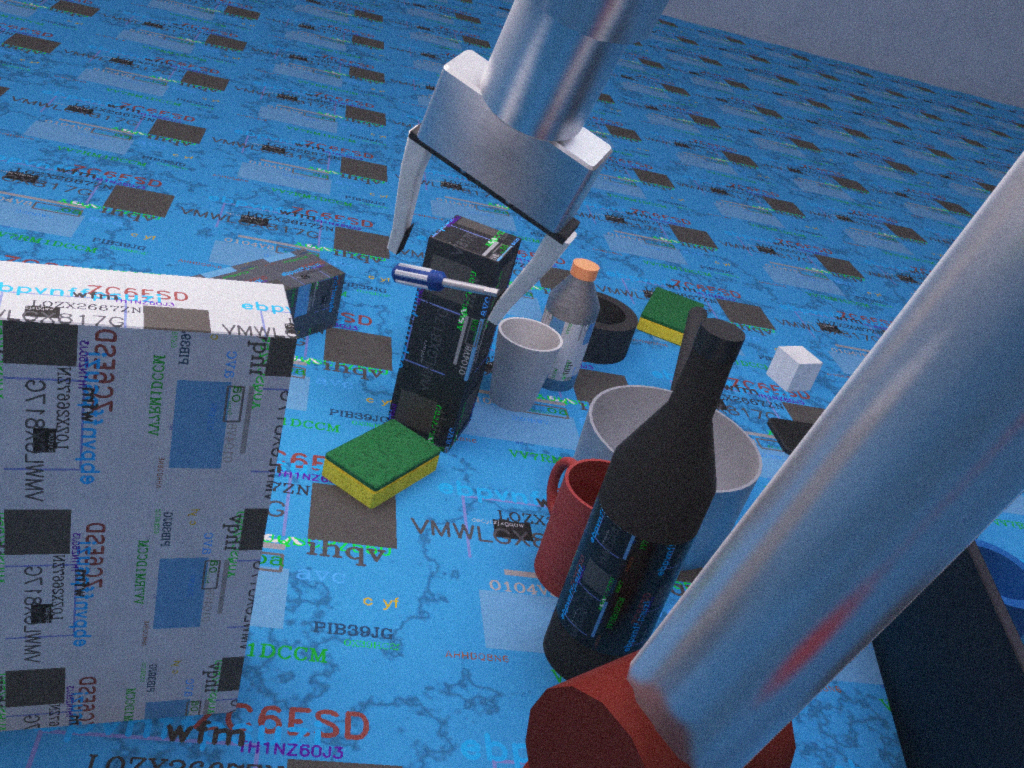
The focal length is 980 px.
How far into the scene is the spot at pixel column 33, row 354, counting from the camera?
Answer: Approximately 467 millimetres.
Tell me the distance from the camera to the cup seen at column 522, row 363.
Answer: Roughly 1023 millimetres from the viewpoint.
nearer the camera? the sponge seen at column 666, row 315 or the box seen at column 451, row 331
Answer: The closer one is the box.
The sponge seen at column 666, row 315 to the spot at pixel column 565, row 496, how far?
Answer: It comes to 583 millimetres.
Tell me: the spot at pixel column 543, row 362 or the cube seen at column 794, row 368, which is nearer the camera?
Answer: Looks like the spot at pixel column 543, row 362.
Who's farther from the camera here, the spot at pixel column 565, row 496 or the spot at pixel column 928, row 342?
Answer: The spot at pixel column 565, row 496 is the farther one.
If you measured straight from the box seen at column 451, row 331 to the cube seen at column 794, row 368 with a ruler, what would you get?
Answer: My estimate is 557 millimetres.
